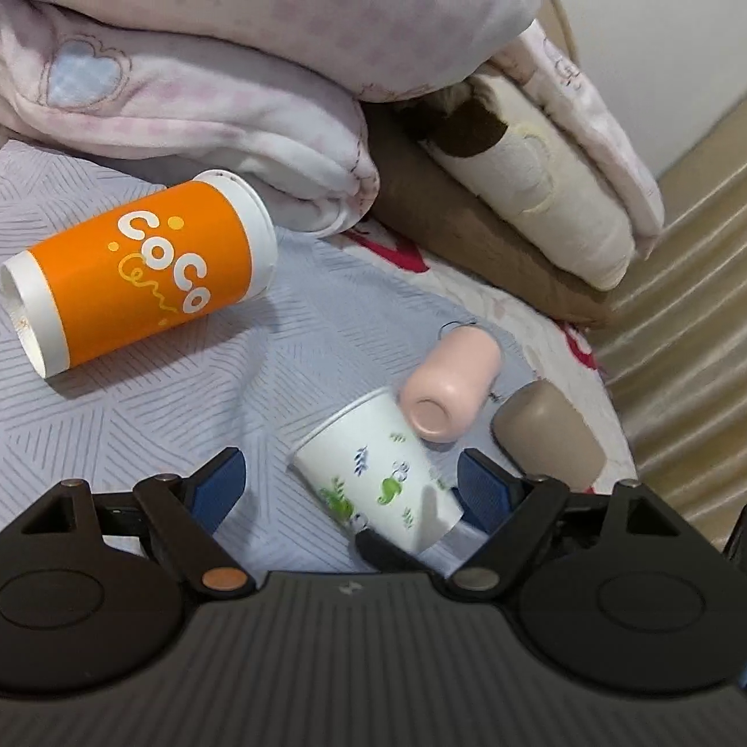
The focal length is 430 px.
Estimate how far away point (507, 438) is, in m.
0.367
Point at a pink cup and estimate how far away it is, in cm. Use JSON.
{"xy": [443, 397], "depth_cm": 28.9}
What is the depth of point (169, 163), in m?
0.279
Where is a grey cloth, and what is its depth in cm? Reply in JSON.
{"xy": [191, 392], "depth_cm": 22.2}
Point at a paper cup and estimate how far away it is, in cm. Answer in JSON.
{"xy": [174, 255], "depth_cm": 18.6}
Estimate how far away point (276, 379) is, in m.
0.268
